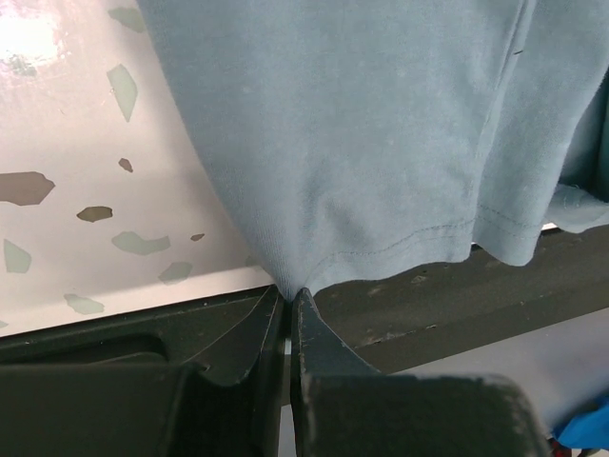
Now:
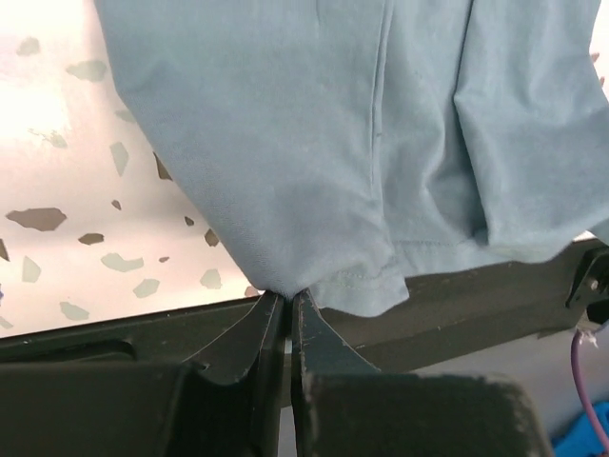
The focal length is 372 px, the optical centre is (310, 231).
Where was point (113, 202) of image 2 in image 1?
[121, 161]
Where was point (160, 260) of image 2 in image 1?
[192, 238]
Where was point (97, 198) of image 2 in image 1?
[96, 156]
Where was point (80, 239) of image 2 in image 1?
[79, 215]
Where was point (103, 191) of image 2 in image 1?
[103, 146]
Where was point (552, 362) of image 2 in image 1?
out of view
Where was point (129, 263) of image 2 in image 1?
[151, 243]
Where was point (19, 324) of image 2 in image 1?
[14, 321]
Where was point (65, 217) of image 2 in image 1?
[52, 185]
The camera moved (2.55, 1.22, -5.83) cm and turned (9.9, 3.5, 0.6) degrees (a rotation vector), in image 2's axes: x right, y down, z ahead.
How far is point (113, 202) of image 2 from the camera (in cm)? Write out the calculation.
Same point in image 1: (121, 161)
Lens distortion: small
Without the rotation = (121, 161) rotated by (-9.9, -3.5, -0.6) degrees = (95, 227)
Disparity in y = 227 - 202 = 25 px
Pixels from centre = 227 - 231 = -4 px
Depth = (focal length * move down - pixels from centre * move ahead) / disparity = (372 * 1.22 - (-4) * (-5.83)) / 25 = (453.84 - 23.32) / 25 = 430.52 / 25 = 17.2 cm
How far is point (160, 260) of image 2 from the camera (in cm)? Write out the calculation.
Same point in image 1: (192, 238)
Lens distortion: small
Without the rotation = (192, 238) rotated by (-9.9, -3.5, -0.6) degrees = (164, 305)
Disparity in y = 305 - 260 = 45 px
Pixels from centre = 305 - 231 = 74 px
Depth = (focal length * move down - pixels from centre * move ahead) / disparity = (372 * 1.22 - 74 * (-5.83)) / 45 = (453.84 - (-431.42)) / 45 = 885.26 / 45 = 19.7 cm
